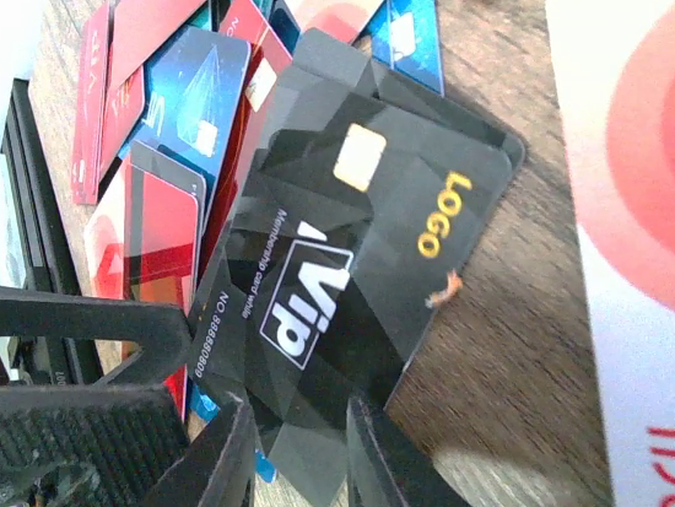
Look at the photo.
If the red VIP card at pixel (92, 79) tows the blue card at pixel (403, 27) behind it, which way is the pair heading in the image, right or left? left
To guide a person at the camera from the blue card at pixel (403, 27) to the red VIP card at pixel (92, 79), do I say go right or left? left
